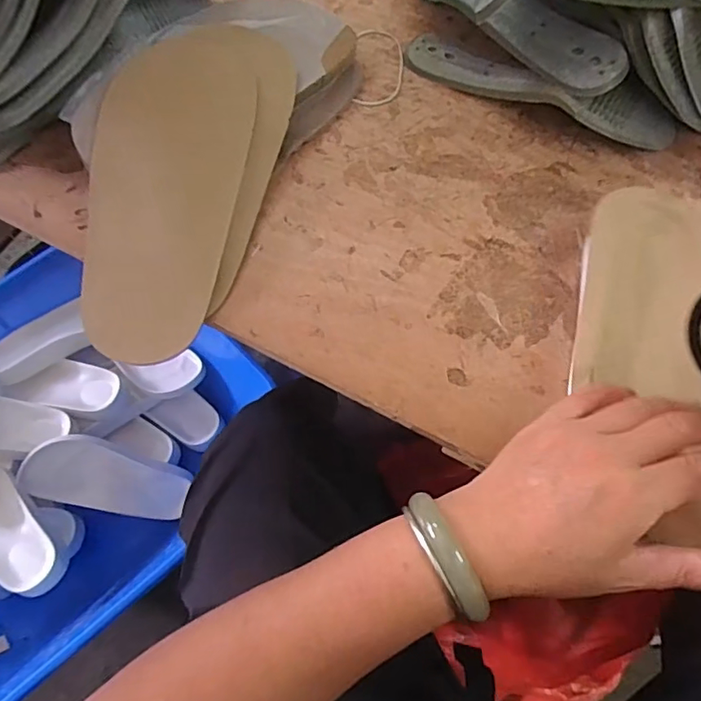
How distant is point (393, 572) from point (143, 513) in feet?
2.069

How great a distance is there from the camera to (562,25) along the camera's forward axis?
43.2 centimetres

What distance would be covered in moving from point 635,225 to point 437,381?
182 millimetres

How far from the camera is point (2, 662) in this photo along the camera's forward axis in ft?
2.388

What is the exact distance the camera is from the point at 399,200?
0.422 meters

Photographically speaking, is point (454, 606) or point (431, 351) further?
point (431, 351)

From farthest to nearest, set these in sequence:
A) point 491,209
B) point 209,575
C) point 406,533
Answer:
point 209,575 → point 491,209 → point 406,533

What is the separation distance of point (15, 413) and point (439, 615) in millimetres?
750

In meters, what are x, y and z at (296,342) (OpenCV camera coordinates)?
(-0.038, -0.005, 0.370)

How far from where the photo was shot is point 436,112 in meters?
0.462

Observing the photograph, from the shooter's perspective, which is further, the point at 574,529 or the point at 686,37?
the point at 686,37

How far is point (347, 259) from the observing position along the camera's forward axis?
0.398 meters

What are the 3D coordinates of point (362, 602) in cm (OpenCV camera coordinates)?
(0.6, 12.8, 26.7)

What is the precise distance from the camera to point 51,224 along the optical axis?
0.403 metres

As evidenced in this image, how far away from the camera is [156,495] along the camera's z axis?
790 mm

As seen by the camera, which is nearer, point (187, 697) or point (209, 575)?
point (187, 697)

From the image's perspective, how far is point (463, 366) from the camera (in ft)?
1.203

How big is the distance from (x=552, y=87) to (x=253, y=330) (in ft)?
1.018

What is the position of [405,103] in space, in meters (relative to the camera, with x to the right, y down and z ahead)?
(0.048, -0.218, 0.465)

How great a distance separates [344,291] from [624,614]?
2.488 ft

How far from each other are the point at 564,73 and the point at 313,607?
425mm

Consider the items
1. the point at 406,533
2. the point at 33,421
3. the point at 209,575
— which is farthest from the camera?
the point at 33,421

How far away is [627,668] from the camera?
82.3cm
